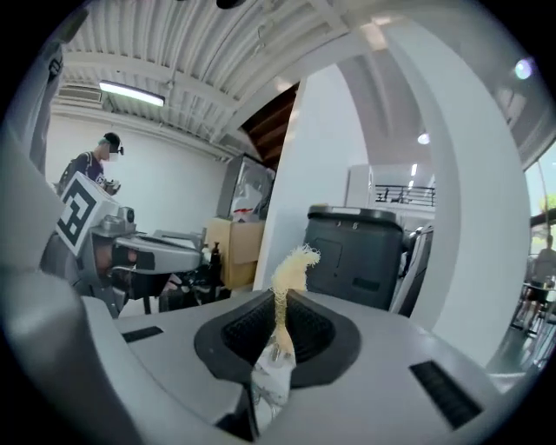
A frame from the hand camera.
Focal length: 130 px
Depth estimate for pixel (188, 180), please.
approx. 8.8 ft
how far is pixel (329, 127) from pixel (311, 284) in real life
approx. 5.4 ft
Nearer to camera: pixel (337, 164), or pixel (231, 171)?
pixel (337, 164)
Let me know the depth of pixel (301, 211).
approx. 3.4 ft
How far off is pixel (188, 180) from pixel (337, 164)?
approx. 10.4 ft
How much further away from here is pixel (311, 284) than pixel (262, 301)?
approx. 2.0 ft
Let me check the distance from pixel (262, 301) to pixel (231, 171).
approx. 6.8 ft
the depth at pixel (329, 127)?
approx. 4.2 ft
